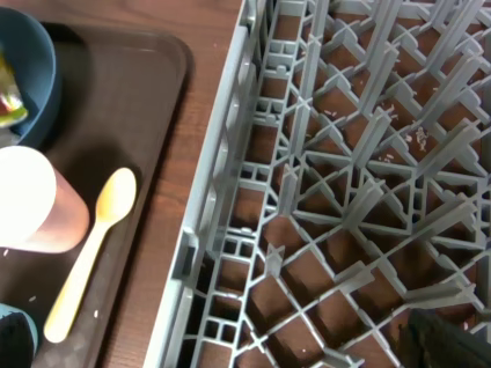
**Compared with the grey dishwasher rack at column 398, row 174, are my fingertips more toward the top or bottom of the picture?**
The fingertips are nearer the bottom of the picture than the grey dishwasher rack at column 398, row 174.

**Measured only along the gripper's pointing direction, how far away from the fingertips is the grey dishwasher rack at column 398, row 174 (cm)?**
22.4 centimeters more.

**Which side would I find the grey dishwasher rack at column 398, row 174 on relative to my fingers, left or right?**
It's right for the grey dishwasher rack at column 398, row 174.

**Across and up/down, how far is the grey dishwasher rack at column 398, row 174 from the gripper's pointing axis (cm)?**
Go 15.6 centimeters to the right and 3.4 centimeters down.

